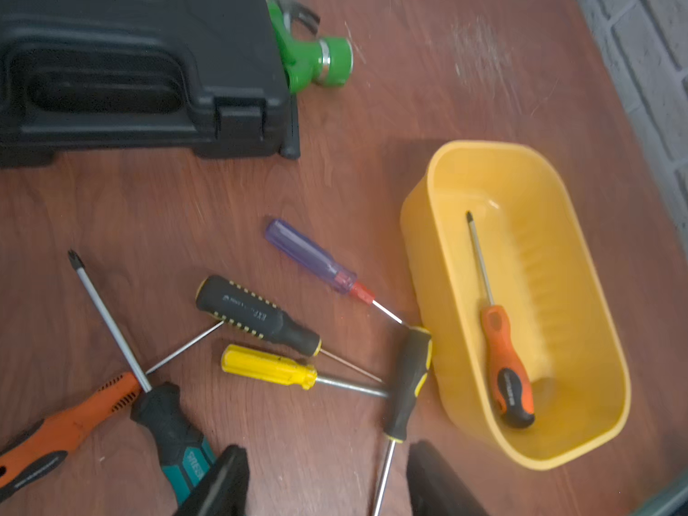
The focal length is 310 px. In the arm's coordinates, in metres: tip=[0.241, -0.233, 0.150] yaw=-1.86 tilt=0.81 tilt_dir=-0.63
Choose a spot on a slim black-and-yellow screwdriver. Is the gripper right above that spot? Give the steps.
Slim black-and-yellow screwdriver: at (411, 376)
Spot straight below the gripper: (266, 408)
Error right in the image ≈ 0.105 m
Error up in the image ≈ 0.021 m
Image right, in the arm's axes = (cos(yaw), sin(yaw)) = (cos(-1.86), sin(-1.86)) = (-0.285, -0.958)
Image up, in the arm's axes = (-sin(yaw), cos(yaw)) = (0.958, -0.285)
Move = error right × image right + error up × image up = 0.105 × (-0.285, -0.958) + 0.021 × (0.958, -0.285) = (-0.010, -0.107) m
Goal = tip + move = (0.241, -0.233) + (-0.010, -0.107) = (0.231, -0.340) m
Length of the move = √((-0.010)² + (-0.107)²) = 0.107 m
Lined up (within 0.02 m)? 0.107 ≥ 0.02, so no
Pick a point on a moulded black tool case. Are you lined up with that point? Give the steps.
Moulded black tool case: at (90, 79)
Spot straight below the gripper: (266, 408)
Error right in the image ≈ -0.131 m
Error up in the image ≈ 0.196 m
Image right, in the arm's axes = (cos(yaw), sin(yaw)) = (cos(-1.86), sin(-1.86)) = (-0.285, -0.958)
Image up, in the arm's axes = (-sin(yaw), cos(yaw)) = (0.958, -0.285)
Move = error right × image right + error up × image up = -0.131 × (-0.285, -0.958) + 0.196 × (0.958, -0.285) = (0.225, 0.070) m
Goal = tip + move = (0.241, -0.233) + (0.225, 0.070) = (0.466, -0.163) m
Length of the move = √(0.225² + 0.070²) = 0.236 m
Lined up (within 0.02 m)? 0.236 ≥ 0.02, so no
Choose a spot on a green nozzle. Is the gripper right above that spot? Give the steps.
Green nozzle: at (316, 60)
Spot straight below the gripper: (266, 408)
Error right in the image ≈ 0.023 m
Error up in the image ≈ 0.275 m
Image right, in the arm's axes = (cos(yaw), sin(yaw)) = (cos(-1.86), sin(-1.86)) = (-0.285, -0.958)
Image up, in the arm's axes = (-sin(yaw), cos(yaw)) = (0.958, -0.285)
Move = error right × image right + error up × image up = 0.023 × (-0.285, -0.958) + 0.275 × (0.958, -0.285) = (0.257, -0.100) m
Goal = tip + move = (0.241, -0.233) + (0.257, -0.100) = (0.498, -0.333) m
Length of the move = √(0.257² + (-0.100)²) = 0.276 m
Lined up (within 0.02 m)? 0.276 ≥ 0.02, so no
